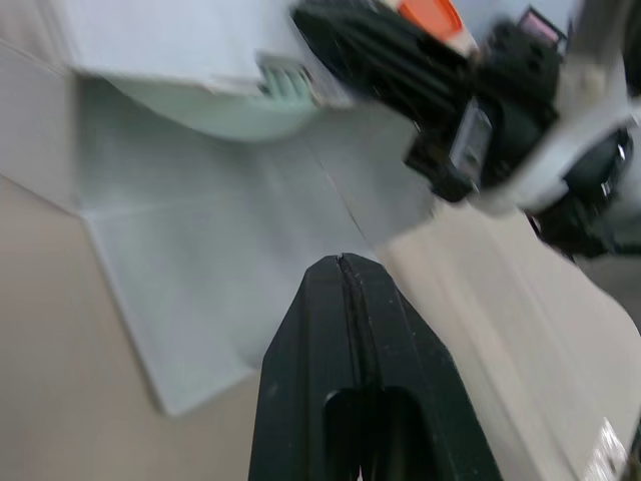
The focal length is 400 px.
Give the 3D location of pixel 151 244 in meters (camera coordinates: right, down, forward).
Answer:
(-0.072, 0.001, 0.171)

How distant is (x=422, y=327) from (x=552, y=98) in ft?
0.378

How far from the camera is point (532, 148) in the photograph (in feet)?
0.473

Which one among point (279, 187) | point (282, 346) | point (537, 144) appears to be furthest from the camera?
point (279, 187)

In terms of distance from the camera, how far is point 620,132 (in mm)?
140

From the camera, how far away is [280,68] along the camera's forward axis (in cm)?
15.1

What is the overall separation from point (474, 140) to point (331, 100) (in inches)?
2.28

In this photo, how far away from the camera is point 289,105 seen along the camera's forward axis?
0.149 m

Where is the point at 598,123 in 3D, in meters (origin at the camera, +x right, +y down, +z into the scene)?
(0.094, -0.040, 0.132)

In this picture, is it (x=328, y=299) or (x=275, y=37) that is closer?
(x=328, y=299)

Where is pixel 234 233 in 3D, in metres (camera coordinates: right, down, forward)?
(-0.042, -0.004, 0.198)

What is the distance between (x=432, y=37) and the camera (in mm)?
152

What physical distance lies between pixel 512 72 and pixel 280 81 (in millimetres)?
83

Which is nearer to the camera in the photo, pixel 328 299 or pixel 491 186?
pixel 328 299

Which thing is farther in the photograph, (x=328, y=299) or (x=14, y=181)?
(x=14, y=181)

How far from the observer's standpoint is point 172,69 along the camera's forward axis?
0.108 metres

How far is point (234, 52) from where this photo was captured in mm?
139

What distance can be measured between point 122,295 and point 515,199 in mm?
161

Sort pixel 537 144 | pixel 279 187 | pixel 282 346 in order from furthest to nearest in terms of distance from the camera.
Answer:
pixel 279 187 → pixel 537 144 → pixel 282 346

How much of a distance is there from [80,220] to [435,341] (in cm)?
14.9

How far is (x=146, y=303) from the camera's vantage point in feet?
0.525

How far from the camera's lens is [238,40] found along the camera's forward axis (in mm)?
143

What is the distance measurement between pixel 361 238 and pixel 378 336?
191 millimetres
